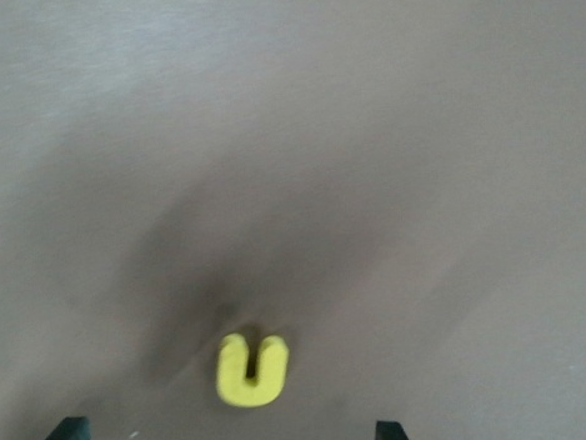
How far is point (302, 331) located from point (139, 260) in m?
0.064

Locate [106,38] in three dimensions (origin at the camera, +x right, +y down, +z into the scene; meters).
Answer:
(-0.056, -0.055, 0.146)

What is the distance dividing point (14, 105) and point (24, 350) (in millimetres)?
80

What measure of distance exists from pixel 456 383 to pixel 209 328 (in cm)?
10.2

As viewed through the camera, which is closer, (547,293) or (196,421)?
(196,421)

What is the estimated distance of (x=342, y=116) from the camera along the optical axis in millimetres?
165

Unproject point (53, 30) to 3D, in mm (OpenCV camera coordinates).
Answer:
(-71, -56, 142)

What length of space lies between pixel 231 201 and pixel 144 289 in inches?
1.65

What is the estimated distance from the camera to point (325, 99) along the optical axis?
0.534 feet

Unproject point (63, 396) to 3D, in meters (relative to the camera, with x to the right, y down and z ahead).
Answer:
(-0.080, 0.062, 0.161)

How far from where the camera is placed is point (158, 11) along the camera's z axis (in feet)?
0.484

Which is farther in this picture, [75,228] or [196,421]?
[196,421]

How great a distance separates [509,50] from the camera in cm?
17.3

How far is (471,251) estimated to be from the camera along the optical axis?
0.604ft

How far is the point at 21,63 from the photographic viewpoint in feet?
0.465

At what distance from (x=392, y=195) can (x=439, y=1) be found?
0.212ft

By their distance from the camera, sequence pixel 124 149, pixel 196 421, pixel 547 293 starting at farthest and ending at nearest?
pixel 547 293, pixel 196 421, pixel 124 149

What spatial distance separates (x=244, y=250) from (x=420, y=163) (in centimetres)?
6.9

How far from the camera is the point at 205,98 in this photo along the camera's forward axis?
0.507ft

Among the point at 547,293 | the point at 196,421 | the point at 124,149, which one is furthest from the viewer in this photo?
the point at 547,293

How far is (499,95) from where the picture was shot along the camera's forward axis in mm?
175

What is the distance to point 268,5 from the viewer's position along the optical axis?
0.154 meters

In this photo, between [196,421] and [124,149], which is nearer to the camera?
[124,149]
